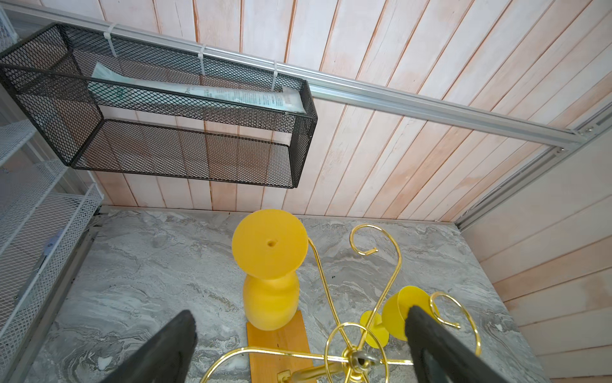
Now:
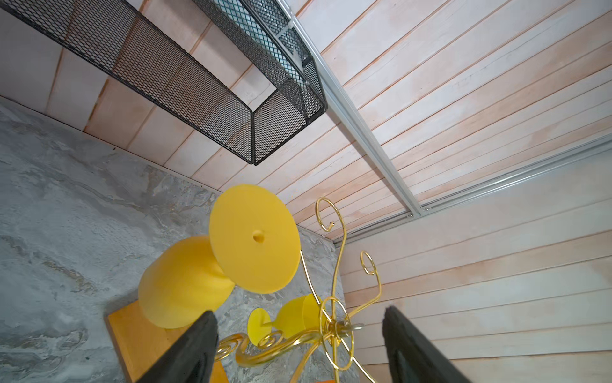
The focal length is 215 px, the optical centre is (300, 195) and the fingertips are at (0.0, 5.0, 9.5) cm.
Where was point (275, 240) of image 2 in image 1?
[283, 242]
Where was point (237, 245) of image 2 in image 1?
[255, 253]
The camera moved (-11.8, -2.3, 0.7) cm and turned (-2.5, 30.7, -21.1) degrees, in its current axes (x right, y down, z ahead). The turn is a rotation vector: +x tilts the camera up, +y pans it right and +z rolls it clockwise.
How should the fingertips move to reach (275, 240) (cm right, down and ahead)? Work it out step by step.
Same point in image 1: (283, 242)
Lens distortion: small
Without the rotation = (283, 242) rotated by (2.5, -30.7, 21.1) degrees = (132, 206)
Parallax in x = 132 - 275 = -143 px
Pixels from centre = 132 - 300 = -168 px
Depth = (focal length × move right - pixels from centre × move ahead) / parallax = (215 × (-11.8) - (-168) × 0.7) / (-143) = (-2537 - (-117.6)) / (-143) = -2419.4 / (-143) = 16.9 cm
Right of the camera ≈ -2.0 cm
Down from the camera ≈ 3.3 cm
From the fingertips = (right, down, depth) - fingertips = (-2.0, 3.3, 16.9) - (0.0, 5.0, 9.5) = (-2.0, -1.7, 7.4) cm
Between the fingers? no
